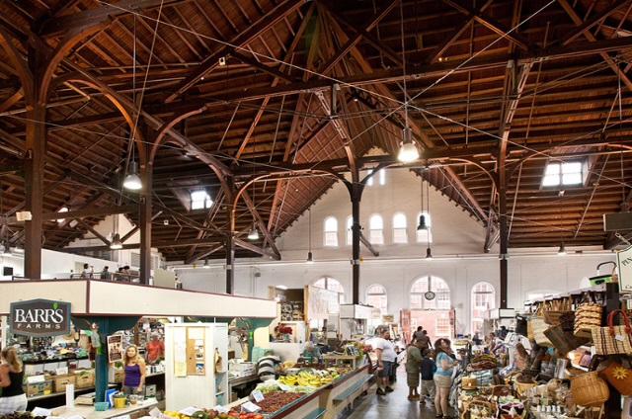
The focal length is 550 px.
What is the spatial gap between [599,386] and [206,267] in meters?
23.4

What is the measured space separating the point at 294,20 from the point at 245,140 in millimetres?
4093

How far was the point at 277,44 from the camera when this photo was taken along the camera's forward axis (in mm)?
13422

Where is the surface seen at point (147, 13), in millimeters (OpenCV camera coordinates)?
(-3184, -3707, 10469)

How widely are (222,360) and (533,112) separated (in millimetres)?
11252

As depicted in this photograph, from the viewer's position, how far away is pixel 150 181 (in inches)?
504

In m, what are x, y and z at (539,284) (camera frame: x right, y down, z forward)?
(9.02, 3.01, 22.31)

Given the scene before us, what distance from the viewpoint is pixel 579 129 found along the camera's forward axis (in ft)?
52.1

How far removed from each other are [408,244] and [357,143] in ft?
16.3

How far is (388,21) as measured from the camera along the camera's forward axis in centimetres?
1267

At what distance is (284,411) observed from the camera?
7617 millimetres

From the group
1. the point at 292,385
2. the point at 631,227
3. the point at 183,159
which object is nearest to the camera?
the point at 631,227

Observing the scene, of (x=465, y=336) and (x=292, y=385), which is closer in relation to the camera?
(x=292, y=385)

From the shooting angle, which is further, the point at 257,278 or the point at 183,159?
the point at 257,278

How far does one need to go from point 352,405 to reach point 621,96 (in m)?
10.4

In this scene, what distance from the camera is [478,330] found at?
22.0 m

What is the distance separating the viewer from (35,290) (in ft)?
18.9

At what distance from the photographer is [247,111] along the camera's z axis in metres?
15.9

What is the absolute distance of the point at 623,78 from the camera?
12922 mm

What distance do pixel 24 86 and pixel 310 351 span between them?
7.83 meters

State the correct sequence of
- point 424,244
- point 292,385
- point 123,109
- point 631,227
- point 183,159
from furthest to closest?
point 424,244 > point 183,159 > point 123,109 > point 292,385 > point 631,227

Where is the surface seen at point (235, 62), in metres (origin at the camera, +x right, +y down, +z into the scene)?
(-1.78, -3.24, 12.23)

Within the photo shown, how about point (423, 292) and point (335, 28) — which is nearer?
point (335, 28)
